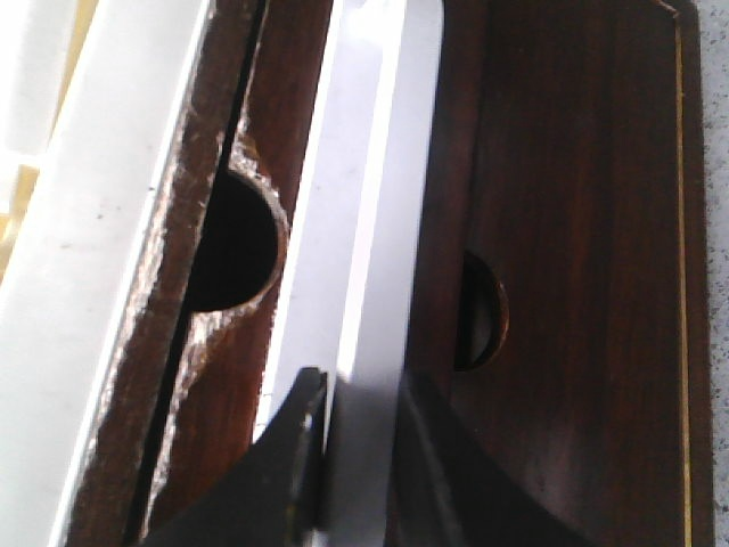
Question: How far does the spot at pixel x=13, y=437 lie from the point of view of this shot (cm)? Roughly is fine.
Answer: ~13 cm.

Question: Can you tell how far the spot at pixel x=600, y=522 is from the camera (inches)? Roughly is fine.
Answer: ~7 in.

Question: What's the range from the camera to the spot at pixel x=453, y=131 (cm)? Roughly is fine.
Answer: ~18 cm.

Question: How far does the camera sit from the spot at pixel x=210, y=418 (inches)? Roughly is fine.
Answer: ~5 in.

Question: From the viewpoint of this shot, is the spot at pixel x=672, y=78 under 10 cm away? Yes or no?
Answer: No.

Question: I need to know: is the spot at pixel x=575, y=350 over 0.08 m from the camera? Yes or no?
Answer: Yes.

